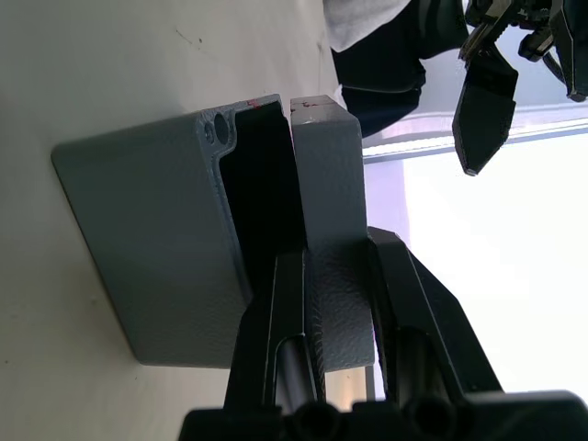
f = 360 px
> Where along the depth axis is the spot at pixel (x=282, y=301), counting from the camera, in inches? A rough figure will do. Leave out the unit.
3
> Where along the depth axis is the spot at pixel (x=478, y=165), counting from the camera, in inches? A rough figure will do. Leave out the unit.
7
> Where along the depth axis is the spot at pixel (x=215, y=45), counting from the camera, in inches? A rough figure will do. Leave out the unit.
7
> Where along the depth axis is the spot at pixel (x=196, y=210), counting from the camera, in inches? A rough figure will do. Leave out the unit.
3
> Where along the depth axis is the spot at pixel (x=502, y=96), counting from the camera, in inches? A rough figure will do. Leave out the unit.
8
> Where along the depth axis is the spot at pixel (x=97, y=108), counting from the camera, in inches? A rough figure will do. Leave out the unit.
4
